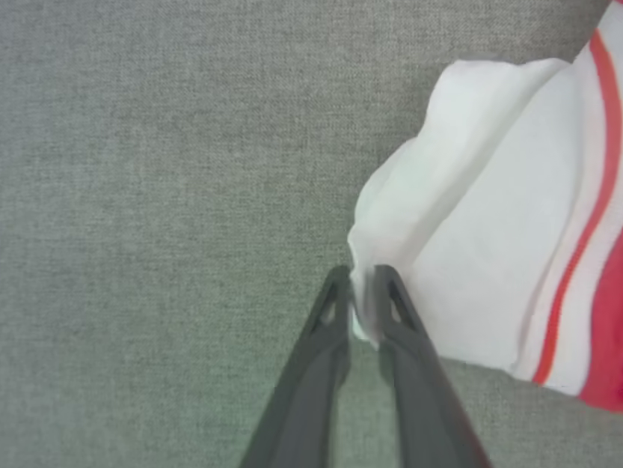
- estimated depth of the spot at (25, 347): 16.9 centimeters.
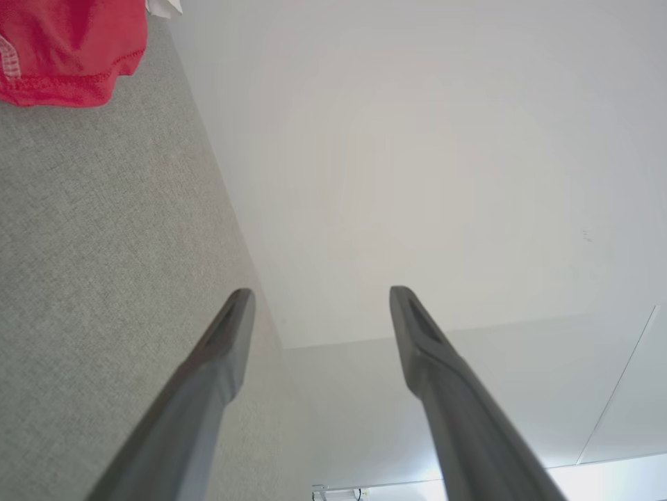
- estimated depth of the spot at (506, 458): 5.6 centimeters.
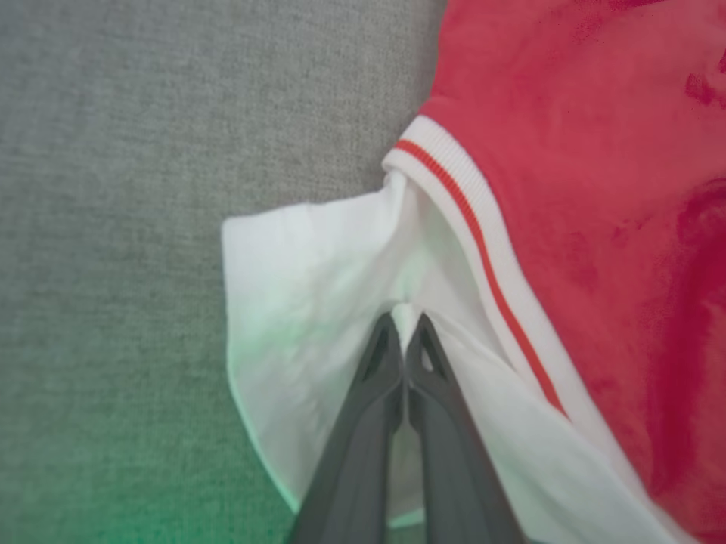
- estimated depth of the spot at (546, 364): 10.4 centimeters.
